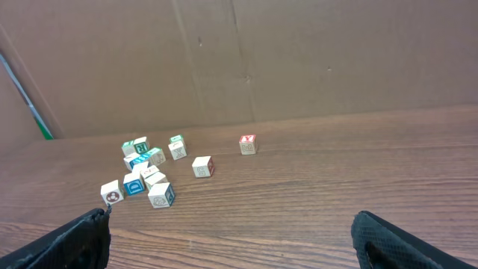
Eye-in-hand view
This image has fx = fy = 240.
Prompt: Is the small pale cube at pixel (161, 195) under 0.02 m wide?
A: No B: Yes
Response: A

Prompt: Find the hammer-print cube at pixel (248, 142) in the image. Is the small pale cube at pixel (161, 195) to the right or left of it?
A: left B: right
Response: A

Prompt: Does moving the small pale cube at pixel (161, 195) to where the green-faced cube at pixel (142, 145) is mean moving it farther from the camera or closer to the camera?
A: closer B: farther
Response: B

